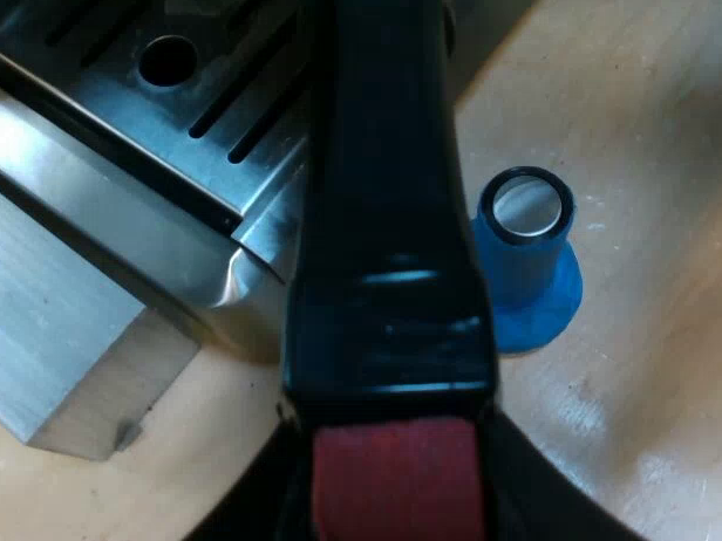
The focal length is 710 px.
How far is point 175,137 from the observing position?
224 mm

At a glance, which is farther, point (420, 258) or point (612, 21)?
point (612, 21)

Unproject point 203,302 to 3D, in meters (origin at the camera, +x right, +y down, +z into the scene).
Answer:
(-0.047, 0.010, 0.212)

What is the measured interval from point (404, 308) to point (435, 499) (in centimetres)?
2.2

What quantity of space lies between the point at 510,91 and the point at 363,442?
228 millimetres

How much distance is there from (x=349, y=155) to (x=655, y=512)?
18.0 centimetres

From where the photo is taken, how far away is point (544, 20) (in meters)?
0.29

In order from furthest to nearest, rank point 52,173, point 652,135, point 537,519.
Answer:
1. point 652,135
2. point 52,173
3. point 537,519

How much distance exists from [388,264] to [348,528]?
1.24 inches

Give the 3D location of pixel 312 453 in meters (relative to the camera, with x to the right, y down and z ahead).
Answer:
(-0.006, 0.023, 0.090)

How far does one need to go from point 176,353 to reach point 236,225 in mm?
59

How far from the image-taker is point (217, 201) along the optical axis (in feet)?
0.70

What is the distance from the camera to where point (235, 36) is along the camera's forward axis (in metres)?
0.24

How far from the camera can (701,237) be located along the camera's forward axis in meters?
0.25

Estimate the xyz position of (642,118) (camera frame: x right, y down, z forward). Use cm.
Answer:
(10.7, -5.8, 27.2)

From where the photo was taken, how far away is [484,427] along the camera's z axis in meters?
0.10

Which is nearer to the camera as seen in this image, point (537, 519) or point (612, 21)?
point (537, 519)

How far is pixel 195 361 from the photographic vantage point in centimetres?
25.9

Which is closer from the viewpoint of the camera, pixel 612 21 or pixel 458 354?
pixel 458 354

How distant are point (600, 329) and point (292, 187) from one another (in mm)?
117

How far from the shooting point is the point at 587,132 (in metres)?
0.27

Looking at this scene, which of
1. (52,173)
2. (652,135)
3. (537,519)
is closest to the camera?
(537,519)

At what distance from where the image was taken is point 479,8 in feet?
0.80
